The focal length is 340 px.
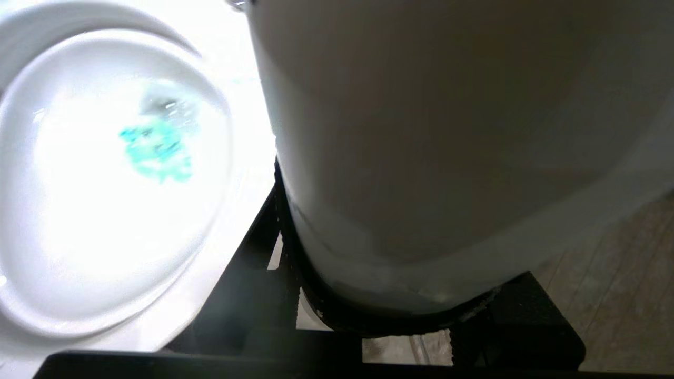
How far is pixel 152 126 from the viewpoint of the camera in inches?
17.75

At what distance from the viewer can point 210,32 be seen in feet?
1.080

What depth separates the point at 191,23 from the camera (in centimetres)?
32.5

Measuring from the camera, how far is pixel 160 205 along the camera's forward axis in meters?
0.453

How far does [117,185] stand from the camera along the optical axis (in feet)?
1.485

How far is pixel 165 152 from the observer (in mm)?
452

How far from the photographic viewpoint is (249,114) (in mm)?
358

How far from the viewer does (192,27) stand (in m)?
0.326

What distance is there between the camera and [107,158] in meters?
0.452

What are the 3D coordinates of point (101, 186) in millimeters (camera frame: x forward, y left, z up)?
(452, 315, 5)
